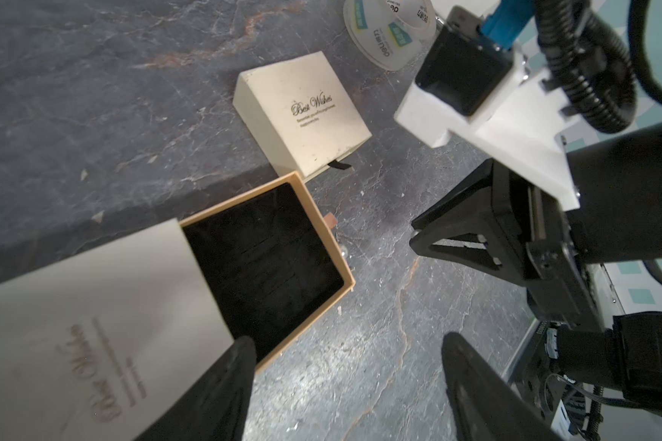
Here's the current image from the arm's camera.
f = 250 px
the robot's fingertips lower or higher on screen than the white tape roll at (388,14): lower
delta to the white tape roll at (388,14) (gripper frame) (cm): 4.2 to the right, 13.6 up, 25.4 forward
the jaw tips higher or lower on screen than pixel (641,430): higher
